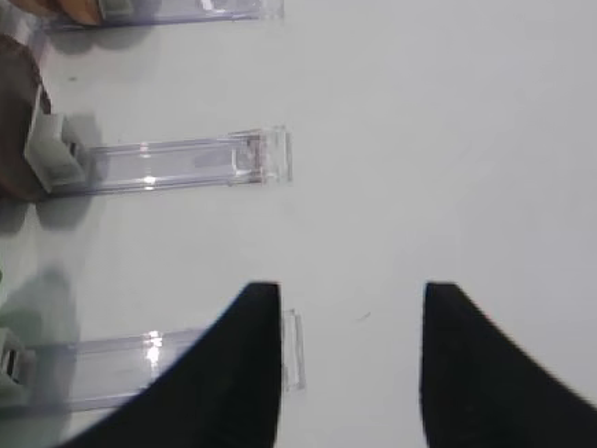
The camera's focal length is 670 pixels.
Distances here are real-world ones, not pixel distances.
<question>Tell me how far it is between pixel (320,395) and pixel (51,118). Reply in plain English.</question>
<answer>approx 19.1 cm</answer>
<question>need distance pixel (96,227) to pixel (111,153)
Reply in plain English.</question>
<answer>Estimated: 5.2 cm.</answer>
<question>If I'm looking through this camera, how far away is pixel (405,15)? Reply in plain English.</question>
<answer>46.6 cm.</answer>
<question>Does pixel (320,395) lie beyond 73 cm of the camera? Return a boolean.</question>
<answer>false</answer>
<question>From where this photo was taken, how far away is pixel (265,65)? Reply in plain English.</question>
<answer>Its depth is about 44.1 cm.</answer>
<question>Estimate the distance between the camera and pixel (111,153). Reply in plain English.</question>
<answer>Close to 39.6 cm.</answer>
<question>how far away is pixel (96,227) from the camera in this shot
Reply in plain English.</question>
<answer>Looks like 36.7 cm.</answer>
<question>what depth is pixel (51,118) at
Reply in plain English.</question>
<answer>Looks like 34.8 cm.</answer>
